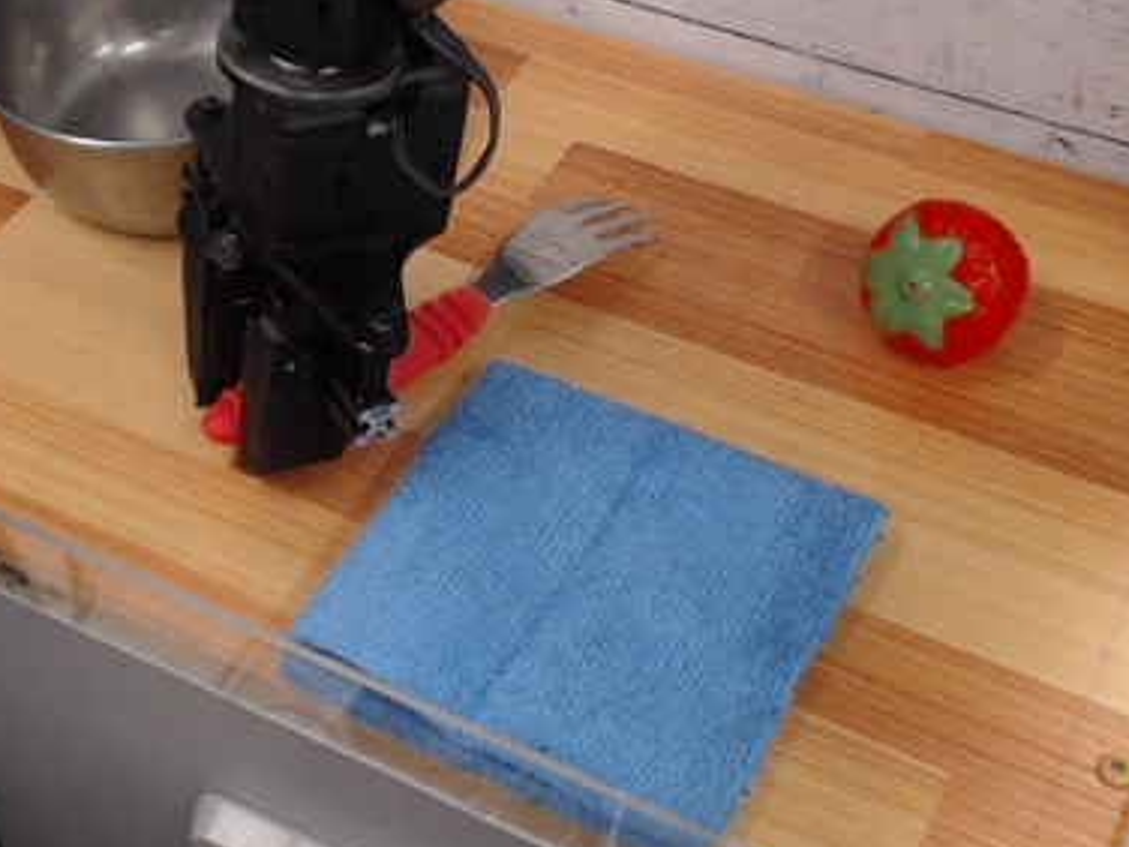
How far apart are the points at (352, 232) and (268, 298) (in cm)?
3.0
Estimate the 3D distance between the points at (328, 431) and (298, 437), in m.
0.008
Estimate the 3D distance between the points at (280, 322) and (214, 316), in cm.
4.3
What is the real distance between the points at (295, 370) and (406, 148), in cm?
5.6
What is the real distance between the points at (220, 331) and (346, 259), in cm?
5.8
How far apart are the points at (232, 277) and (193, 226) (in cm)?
1.6
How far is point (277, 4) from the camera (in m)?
0.38
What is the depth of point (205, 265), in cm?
43.9
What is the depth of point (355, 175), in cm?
40.7
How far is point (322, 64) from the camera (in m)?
0.38
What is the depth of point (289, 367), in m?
0.41
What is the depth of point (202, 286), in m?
0.44
